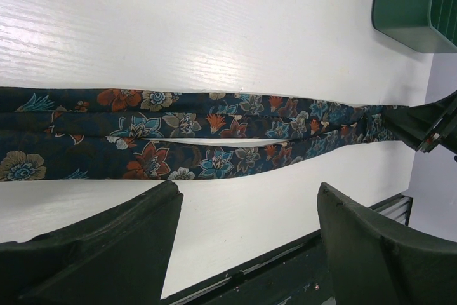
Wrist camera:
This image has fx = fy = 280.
> Does the TCP fall short of the green divided tray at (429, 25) after 10 cm along its heading?
Yes.
> Which way should I jog the tool to line it up with the green divided tray, left or right?
Right.
